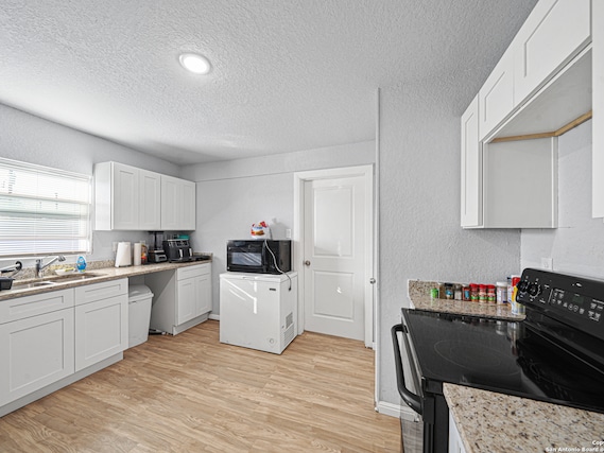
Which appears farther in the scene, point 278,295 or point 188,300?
point 188,300

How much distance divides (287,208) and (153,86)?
1.95m

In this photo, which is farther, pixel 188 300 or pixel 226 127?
pixel 188 300

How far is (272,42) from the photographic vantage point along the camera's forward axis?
4.72 ft

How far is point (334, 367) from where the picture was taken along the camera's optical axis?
244 centimetres

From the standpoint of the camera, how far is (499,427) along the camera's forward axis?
21.9 inches

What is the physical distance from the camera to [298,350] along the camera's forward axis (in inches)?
110

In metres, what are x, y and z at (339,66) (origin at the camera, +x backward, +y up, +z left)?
(-1.66, 1.06, -0.24)

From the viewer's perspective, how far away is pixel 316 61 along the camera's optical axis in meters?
1.61

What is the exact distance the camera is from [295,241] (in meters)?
3.28

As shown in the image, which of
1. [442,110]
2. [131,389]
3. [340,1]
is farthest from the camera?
[131,389]

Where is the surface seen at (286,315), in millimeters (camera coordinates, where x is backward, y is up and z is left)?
(-2860, -1022, 189)

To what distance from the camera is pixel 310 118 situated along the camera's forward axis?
2.42 metres

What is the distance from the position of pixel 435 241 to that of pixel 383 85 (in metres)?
1.18

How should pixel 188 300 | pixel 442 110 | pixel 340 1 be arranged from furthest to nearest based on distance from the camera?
pixel 188 300, pixel 442 110, pixel 340 1

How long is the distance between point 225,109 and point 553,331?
2.53 meters

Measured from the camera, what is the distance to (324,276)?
3261 millimetres

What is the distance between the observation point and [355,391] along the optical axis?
206 cm

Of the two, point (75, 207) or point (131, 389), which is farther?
point (75, 207)

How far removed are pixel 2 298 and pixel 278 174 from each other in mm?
2740

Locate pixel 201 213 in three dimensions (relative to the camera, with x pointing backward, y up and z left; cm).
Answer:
(-392, 20, 160)

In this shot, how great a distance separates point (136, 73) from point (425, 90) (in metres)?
2.00

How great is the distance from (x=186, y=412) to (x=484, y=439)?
199cm
